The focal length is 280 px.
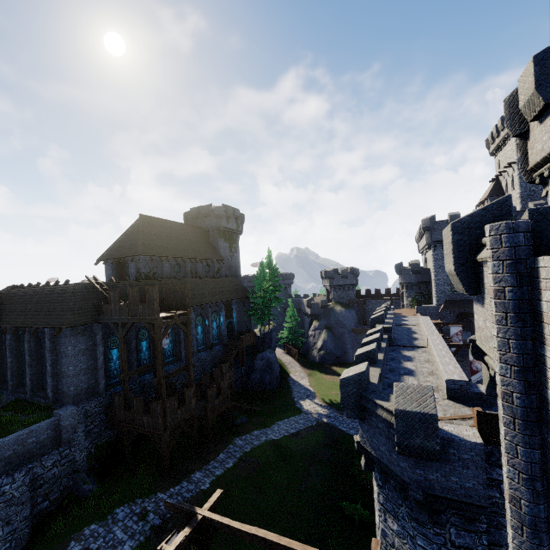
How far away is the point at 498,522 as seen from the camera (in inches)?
388

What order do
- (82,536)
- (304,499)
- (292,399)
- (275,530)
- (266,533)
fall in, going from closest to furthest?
(266,533)
(82,536)
(275,530)
(304,499)
(292,399)

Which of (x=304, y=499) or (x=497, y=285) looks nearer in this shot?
(x=497, y=285)

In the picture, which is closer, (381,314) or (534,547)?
(534,547)

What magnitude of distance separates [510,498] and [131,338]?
85.5 ft

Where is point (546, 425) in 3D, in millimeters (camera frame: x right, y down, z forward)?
(4744, 2631, 4797)

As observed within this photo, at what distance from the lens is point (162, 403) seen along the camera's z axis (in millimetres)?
19219

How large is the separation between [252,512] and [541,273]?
21.7 metres

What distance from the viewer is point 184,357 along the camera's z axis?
30.3m

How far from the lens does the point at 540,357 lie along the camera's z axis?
15.9ft

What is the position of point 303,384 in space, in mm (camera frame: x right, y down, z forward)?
(4394, 16722, 41969)

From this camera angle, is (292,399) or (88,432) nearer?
(88,432)

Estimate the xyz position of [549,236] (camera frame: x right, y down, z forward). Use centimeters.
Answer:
(499, -70, 500)

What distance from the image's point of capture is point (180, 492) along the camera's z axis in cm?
1788

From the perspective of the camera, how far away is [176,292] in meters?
31.2

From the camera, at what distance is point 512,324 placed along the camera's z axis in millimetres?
5051

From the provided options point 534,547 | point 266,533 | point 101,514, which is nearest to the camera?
point 534,547

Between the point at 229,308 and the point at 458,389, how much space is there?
3051 cm

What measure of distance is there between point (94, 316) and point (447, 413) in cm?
2429

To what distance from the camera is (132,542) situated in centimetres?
1470

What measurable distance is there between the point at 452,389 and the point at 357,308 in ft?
152

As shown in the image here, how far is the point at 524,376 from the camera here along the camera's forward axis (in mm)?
4988

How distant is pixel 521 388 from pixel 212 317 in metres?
33.7
